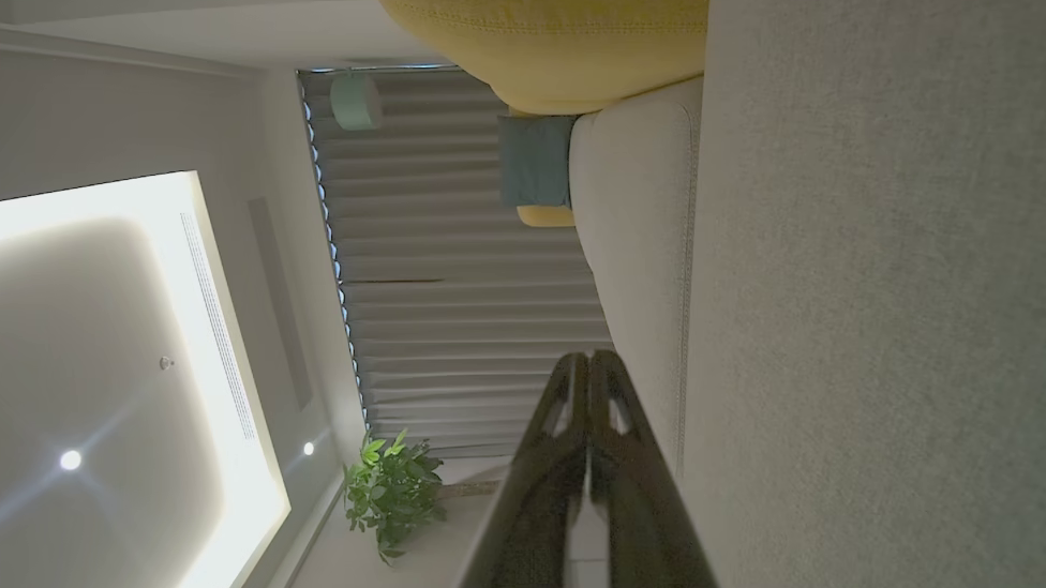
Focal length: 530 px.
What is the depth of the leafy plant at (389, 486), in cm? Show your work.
Real size ≈ 65.4 cm
Edge pixels: (361, 452), (422, 525)
Apparent size = √((422 - 361)² + (525 - 452)²) = 95 px
Depth = focal length · real size / apparent size = 530 · 65.4 / 95 = 364.9 cm
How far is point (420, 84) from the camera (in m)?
3.49
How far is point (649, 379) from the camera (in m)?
0.76
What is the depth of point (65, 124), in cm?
204.1
